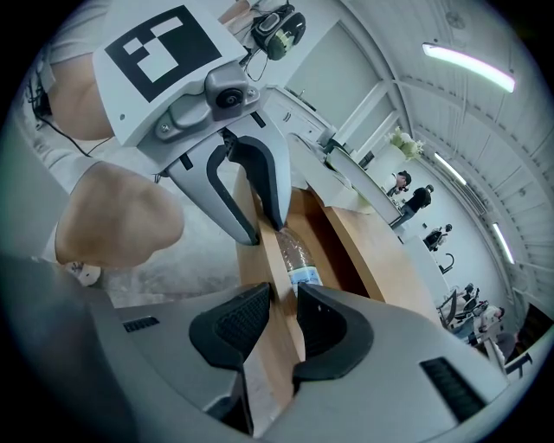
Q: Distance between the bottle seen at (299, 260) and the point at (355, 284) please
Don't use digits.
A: one hundred eighty-eight millimetres
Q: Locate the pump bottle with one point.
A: not found
